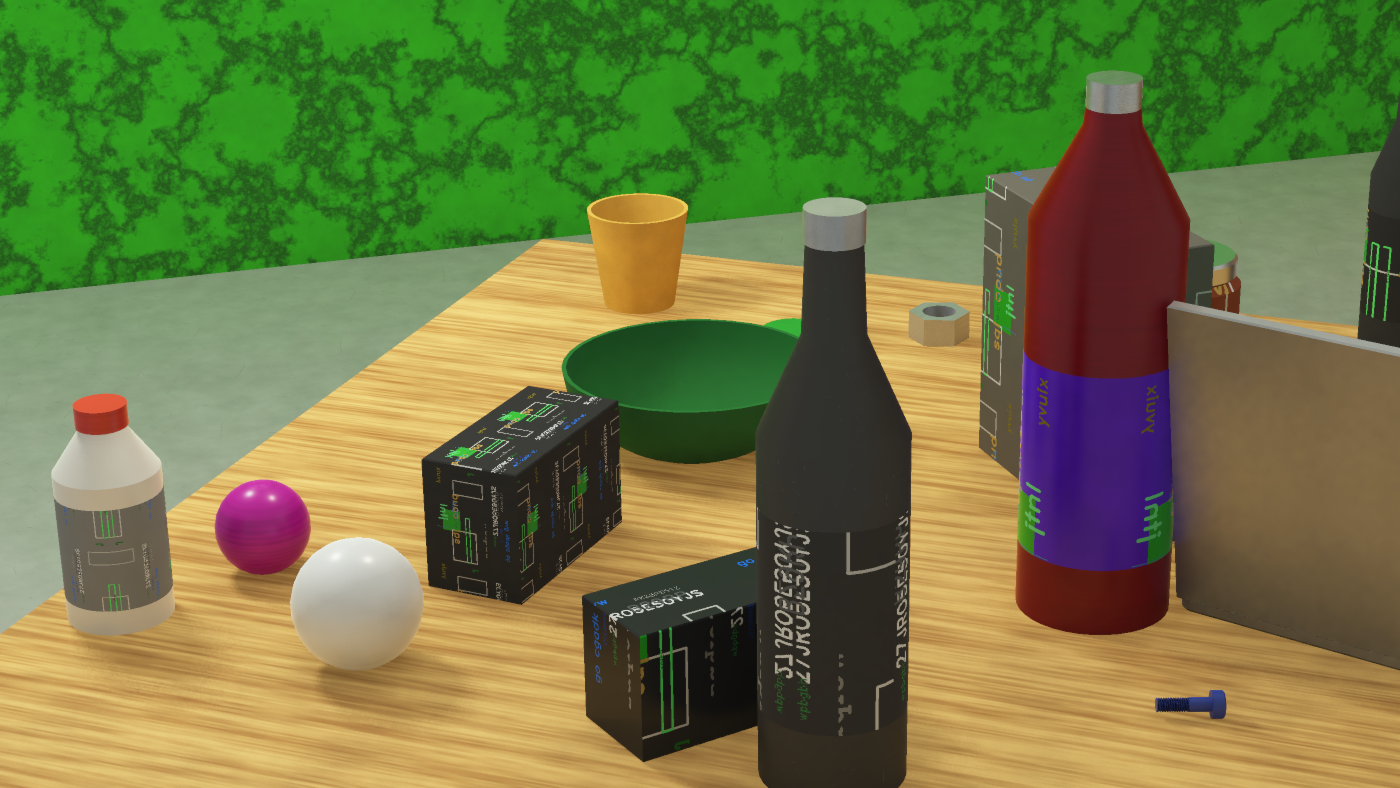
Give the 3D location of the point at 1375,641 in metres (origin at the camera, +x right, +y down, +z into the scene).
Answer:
(0.369, 0.135, 1.443)

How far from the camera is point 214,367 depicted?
4.166 metres

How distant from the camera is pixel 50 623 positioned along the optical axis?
1.523m

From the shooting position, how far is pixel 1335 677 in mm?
1438

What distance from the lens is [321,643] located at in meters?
1.431

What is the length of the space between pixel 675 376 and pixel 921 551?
11.31 inches

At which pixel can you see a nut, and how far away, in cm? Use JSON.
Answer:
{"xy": [939, 324], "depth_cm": 191.8}

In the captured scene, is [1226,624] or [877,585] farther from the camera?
[1226,624]

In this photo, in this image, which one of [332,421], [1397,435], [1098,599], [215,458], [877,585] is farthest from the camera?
[215,458]

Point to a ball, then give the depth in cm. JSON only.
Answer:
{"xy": [357, 604], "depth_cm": 142.1}

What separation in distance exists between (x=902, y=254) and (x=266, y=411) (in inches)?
48.44

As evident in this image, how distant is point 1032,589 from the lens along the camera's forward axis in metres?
1.502

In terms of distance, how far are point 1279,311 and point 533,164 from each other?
132.5 cm

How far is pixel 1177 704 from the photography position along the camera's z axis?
139.3 centimetres

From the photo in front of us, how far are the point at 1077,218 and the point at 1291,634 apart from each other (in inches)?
10.63

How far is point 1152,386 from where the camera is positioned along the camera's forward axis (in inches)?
56.71

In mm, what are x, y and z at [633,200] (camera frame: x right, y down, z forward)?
(-51, -149, 2030)

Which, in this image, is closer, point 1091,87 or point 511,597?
point 1091,87

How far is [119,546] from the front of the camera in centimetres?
148.9
